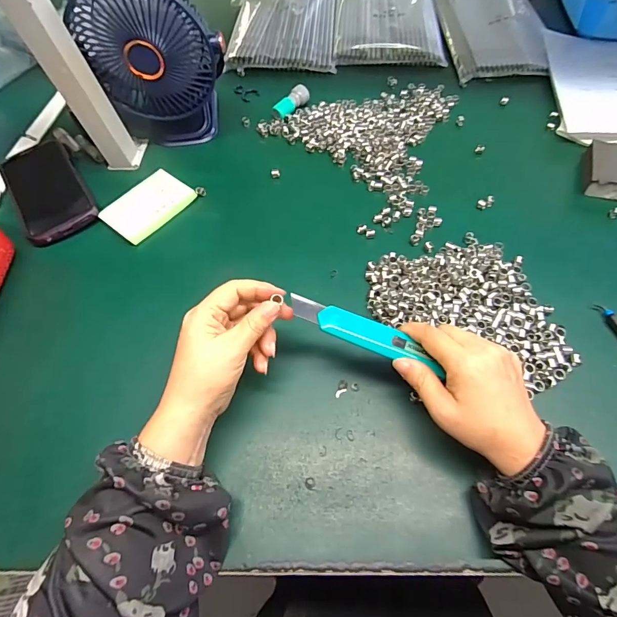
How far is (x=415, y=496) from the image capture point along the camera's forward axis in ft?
1.01

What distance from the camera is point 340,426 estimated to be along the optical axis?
341 mm

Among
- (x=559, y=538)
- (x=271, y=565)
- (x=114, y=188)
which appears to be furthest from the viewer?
(x=114, y=188)

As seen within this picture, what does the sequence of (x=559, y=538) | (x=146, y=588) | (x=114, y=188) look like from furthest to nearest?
(x=114, y=188), (x=146, y=588), (x=559, y=538)

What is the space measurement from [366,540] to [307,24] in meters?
0.77

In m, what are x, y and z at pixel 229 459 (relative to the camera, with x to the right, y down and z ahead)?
(-0.063, 0.126, 0.338)

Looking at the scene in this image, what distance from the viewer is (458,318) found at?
1.211 ft

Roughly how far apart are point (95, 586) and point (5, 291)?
329 millimetres

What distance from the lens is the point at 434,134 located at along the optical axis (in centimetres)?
51.7

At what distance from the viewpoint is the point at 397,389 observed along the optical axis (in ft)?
1.15

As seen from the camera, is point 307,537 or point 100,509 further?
point 307,537

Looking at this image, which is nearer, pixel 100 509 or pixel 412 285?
pixel 100 509

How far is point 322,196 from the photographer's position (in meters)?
0.48

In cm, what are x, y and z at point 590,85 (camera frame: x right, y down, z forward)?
(43.3, -34.2, 53.1)

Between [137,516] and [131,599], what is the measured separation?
46 millimetres

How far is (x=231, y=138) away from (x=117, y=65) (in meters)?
0.15

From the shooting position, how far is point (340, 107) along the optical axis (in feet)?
1.82

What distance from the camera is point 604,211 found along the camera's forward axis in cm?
43.1

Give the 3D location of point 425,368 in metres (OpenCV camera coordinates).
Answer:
(0.090, 0.045, 0.286)

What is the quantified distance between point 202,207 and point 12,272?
211 mm

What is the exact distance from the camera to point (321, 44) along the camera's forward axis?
63.0cm

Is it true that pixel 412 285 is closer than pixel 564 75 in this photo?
Yes

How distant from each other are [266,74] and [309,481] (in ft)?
1.99
